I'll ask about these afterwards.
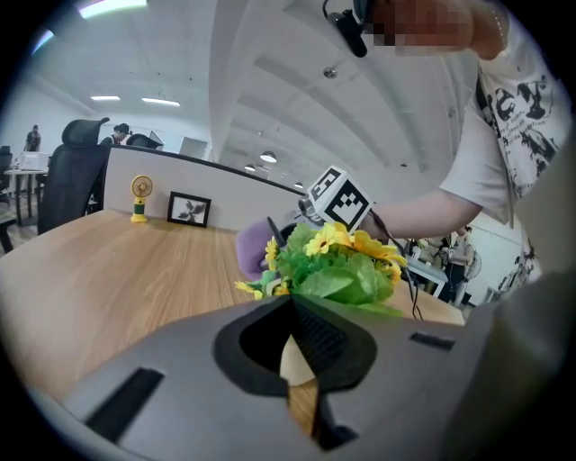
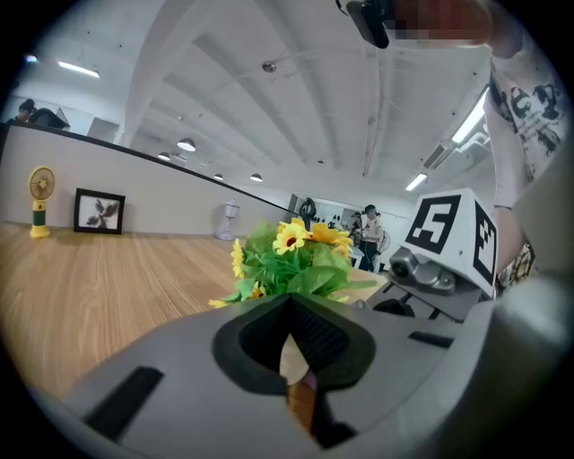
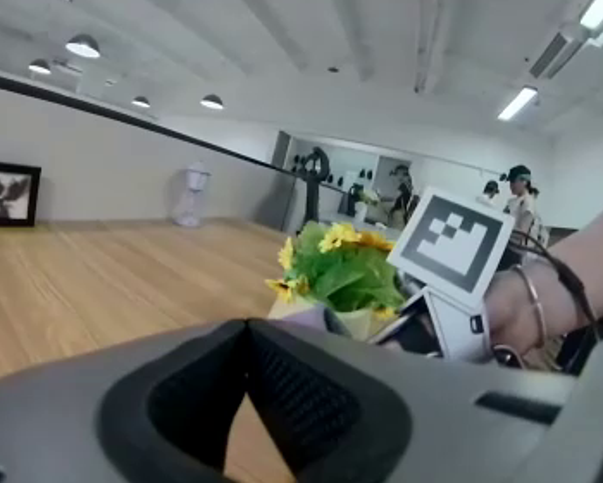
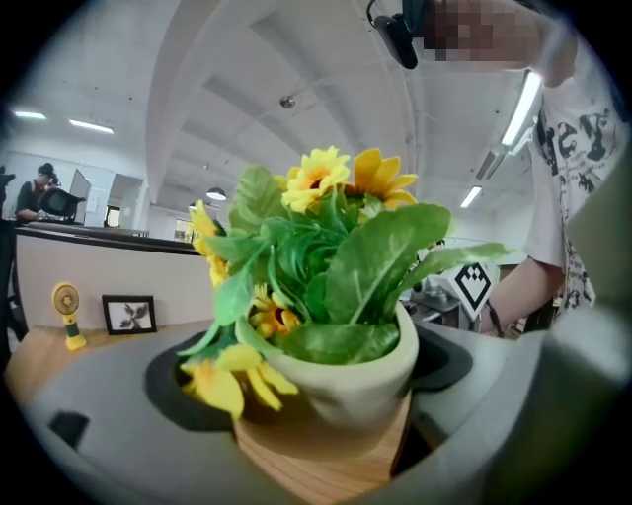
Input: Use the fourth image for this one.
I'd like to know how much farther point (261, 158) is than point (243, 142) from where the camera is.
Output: 626 mm
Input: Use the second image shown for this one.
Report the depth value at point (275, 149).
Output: 4682 mm
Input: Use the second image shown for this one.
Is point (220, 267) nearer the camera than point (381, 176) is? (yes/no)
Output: Yes
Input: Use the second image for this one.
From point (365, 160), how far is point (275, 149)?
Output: 3209 mm
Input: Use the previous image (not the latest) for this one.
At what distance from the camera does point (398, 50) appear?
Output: 3603 mm
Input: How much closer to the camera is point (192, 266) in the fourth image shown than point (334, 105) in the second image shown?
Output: 1867 mm
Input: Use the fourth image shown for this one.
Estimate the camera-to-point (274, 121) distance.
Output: 2404 mm
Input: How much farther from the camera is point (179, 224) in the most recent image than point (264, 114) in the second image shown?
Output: 1228 mm
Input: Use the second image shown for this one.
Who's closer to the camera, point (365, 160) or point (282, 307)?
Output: Point (282, 307)
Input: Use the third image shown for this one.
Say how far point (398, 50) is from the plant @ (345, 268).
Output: 4854 mm
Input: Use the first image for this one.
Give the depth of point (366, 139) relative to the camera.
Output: 3256 mm
